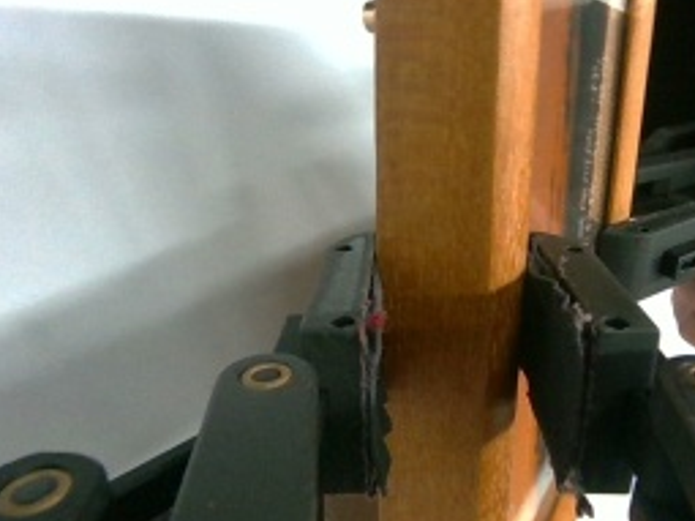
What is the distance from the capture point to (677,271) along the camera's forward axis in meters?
0.168

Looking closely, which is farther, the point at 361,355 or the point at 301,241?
the point at 301,241

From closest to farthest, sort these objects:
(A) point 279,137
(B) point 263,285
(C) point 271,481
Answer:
(C) point 271,481, (B) point 263,285, (A) point 279,137

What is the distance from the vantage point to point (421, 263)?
8.7 centimetres

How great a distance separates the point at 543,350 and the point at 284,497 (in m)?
0.048

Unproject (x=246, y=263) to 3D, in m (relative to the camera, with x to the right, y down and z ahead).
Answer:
(-0.025, 0.001, 0.155)

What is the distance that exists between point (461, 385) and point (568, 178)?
0.091m

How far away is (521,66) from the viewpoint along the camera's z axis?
7.9 cm

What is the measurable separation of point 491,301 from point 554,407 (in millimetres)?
17

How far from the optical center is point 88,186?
132mm

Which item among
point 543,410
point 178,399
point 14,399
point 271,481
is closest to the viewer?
point 271,481

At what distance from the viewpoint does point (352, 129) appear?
0.217 metres

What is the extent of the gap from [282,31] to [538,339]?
6.30 inches

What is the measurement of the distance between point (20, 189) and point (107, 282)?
24mm

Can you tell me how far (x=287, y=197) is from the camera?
0.578 ft

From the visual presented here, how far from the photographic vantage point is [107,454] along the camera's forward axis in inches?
4.45

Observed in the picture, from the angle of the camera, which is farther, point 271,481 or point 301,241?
point 301,241

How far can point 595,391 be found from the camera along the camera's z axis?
7.2 centimetres

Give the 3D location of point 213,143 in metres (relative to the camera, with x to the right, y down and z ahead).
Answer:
(-0.036, -0.032, 0.164)

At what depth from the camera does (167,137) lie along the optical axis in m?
0.154

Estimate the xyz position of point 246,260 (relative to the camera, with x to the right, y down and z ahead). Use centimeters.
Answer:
(-2.6, 0.0, 15.5)

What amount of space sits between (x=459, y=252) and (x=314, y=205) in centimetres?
10.3

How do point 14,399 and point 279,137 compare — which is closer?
point 14,399
